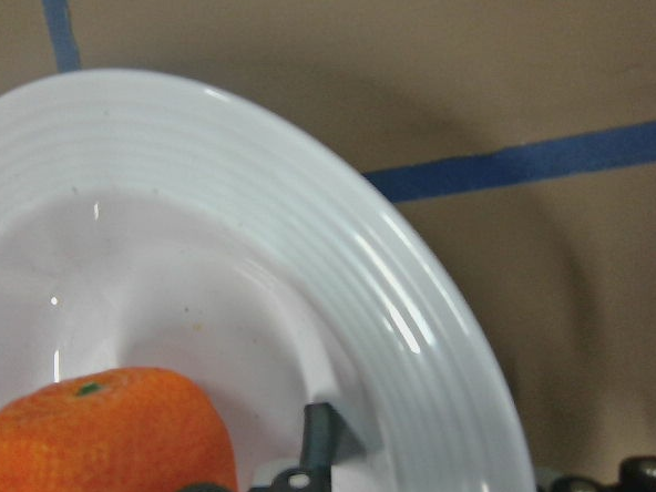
| farther of the spot at pixel (39, 198) and the spot at pixel (237, 123) | The spot at pixel (39, 198). |
| distance from camera to the spot at pixel (330, 306) | 12.4 cm. |
| lens-to-spot at pixel (623, 246) distance | 13.3 cm. |
| the spot at pixel (41, 136) depth (from camera) | 14.0 cm. |
